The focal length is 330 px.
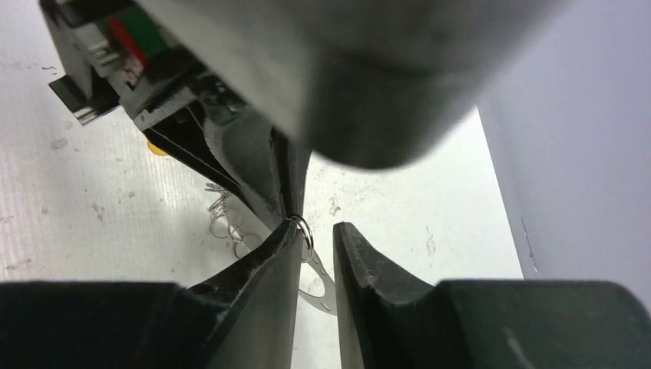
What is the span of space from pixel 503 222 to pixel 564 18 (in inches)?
13.06

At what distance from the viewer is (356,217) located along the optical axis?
1.296 ft

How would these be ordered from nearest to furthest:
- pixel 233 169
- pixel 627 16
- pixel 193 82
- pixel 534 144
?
1. pixel 193 82
2. pixel 233 169
3. pixel 627 16
4. pixel 534 144

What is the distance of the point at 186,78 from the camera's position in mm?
57

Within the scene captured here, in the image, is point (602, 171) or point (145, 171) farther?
point (602, 171)

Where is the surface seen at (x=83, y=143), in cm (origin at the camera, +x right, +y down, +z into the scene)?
(-19.1, -3.2, 26.3)

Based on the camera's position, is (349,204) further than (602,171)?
No

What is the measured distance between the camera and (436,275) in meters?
0.447

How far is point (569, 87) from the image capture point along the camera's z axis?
51.3 centimetres

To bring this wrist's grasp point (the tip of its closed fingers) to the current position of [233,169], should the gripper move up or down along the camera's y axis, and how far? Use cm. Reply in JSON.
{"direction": "up", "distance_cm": 2.2}

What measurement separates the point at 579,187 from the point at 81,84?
64.0 centimetres

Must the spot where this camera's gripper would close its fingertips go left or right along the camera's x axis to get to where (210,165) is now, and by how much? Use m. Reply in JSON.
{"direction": "left", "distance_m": 0.044}

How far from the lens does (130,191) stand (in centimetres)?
27.3

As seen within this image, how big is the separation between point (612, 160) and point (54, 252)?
2.189 feet

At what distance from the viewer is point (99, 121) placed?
272 millimetres

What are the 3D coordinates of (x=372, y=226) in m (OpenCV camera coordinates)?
(0.060, 0.051, 0.405)

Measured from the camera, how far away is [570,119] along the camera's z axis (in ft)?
1.702

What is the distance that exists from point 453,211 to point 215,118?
1.596 ft

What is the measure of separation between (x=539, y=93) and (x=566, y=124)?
0.226 feet

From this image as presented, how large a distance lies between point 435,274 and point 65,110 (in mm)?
440

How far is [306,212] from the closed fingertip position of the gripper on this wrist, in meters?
0.211

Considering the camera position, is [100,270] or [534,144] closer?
[100,270]

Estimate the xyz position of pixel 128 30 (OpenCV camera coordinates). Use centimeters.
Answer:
(-3.0, -2.4, 5.1)

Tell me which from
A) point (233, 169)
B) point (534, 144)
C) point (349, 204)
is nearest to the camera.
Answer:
point (233, 169)

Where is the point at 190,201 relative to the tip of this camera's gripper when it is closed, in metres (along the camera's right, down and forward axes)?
(-0.116, -0.003, 0.148)

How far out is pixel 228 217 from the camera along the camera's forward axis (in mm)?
313

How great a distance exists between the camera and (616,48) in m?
0.460
